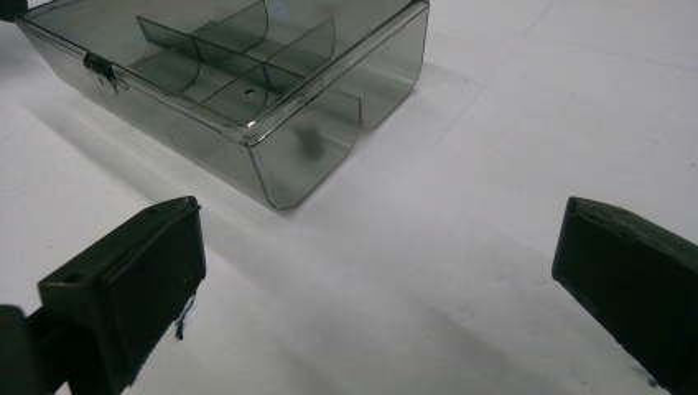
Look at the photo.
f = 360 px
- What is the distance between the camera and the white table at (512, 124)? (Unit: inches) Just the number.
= 7.1
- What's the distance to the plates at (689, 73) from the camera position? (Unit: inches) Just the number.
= Not found.
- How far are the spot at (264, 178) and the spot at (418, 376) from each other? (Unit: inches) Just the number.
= 3.2
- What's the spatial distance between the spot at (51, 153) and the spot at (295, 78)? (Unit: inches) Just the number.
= 5.4
